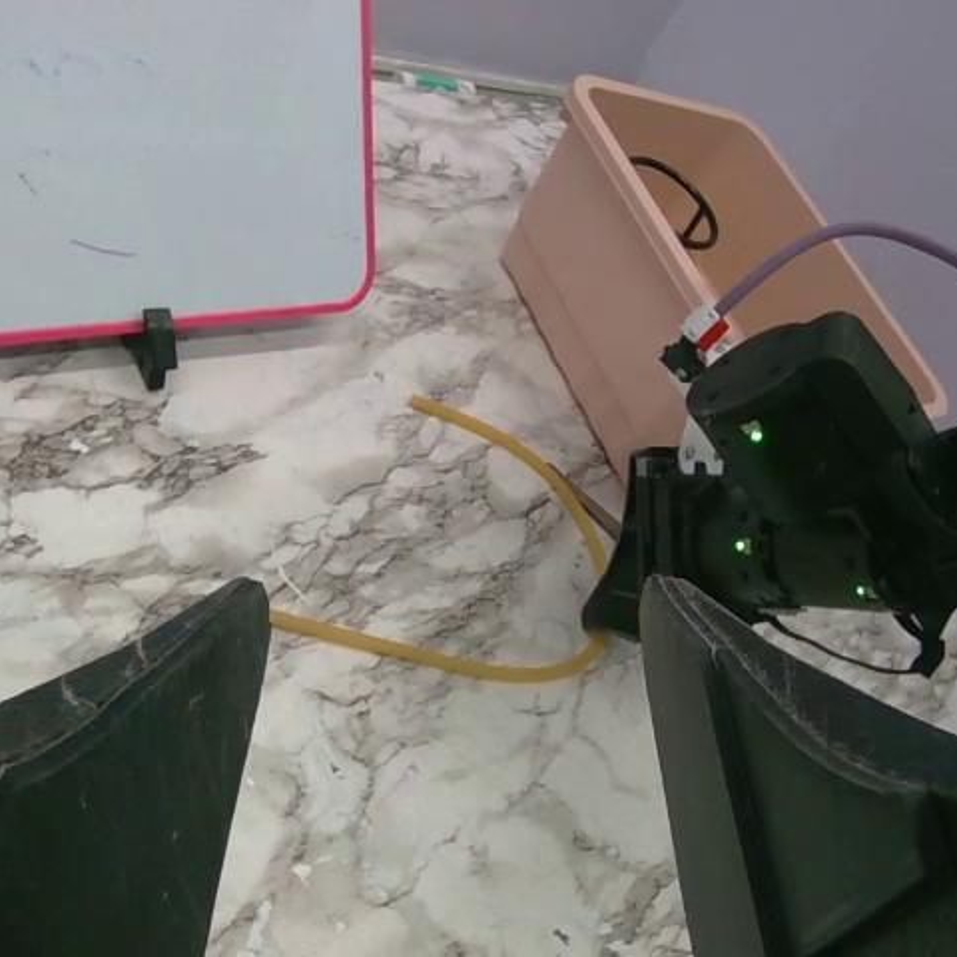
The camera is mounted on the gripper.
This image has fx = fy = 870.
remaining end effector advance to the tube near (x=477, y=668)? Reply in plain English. The axial distance from the jaws to the tube near (x=477, y=668) is 5.6 inches.
